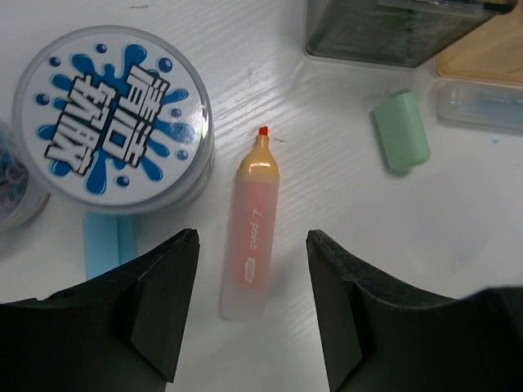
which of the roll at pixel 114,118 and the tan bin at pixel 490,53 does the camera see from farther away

The tan bin.

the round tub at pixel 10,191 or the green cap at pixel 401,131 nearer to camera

The round tub.

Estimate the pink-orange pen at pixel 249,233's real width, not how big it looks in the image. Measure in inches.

1.0 inches.

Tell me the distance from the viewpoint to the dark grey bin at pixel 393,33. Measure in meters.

0.155 meters.

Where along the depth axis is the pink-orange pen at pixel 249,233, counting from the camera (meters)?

0.167 meters.

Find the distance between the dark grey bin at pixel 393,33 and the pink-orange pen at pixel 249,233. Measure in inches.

4.8 inches.

